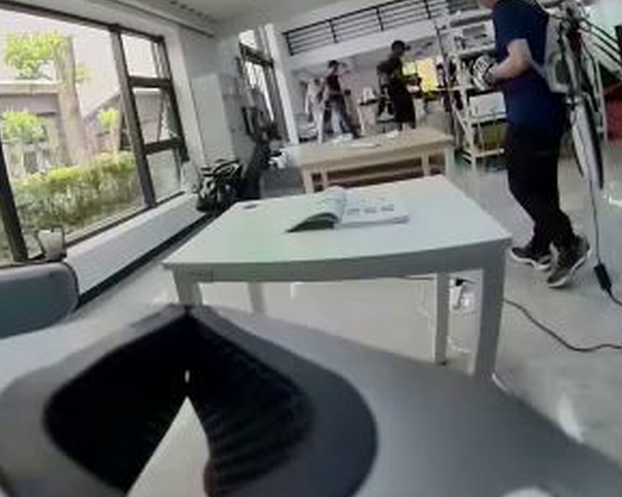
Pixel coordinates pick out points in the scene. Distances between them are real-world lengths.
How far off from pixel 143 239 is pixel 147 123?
57.52 inches

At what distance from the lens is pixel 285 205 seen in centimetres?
119.4

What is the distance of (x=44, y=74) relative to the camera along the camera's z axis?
1.806 m

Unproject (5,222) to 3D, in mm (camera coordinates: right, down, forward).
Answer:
(-2075, -30, 1622)

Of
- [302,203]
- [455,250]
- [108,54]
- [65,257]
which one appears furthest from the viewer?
[108,54]

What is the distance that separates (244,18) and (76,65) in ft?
9.743

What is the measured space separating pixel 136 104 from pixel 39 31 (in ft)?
4.581

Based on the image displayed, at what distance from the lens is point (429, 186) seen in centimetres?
110.3

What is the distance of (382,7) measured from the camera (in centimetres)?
507.2

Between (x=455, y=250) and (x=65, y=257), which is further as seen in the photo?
(x=65, y=257)

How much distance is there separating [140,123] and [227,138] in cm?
110.6

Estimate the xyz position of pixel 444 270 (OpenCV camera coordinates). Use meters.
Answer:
(0.272, 0.051, 0.710)

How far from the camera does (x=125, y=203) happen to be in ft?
9.905

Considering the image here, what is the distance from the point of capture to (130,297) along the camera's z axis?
2.336 m

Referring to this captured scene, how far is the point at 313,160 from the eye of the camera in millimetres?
2183

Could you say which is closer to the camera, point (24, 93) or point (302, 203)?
point (302, 203)

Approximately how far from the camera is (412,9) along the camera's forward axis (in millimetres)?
5033

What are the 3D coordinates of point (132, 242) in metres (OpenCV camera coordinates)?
(-1.595, 0.012, 2.700)

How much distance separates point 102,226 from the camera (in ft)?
8.747

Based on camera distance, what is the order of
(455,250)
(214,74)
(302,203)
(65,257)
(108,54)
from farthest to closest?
(214,74), (108,54), (65,257), (302,203), (455,250)

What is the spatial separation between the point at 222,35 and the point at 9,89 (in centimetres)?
358.1

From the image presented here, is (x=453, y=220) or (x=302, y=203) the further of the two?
(x=302, y=203)

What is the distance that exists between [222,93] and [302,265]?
139.56 inches
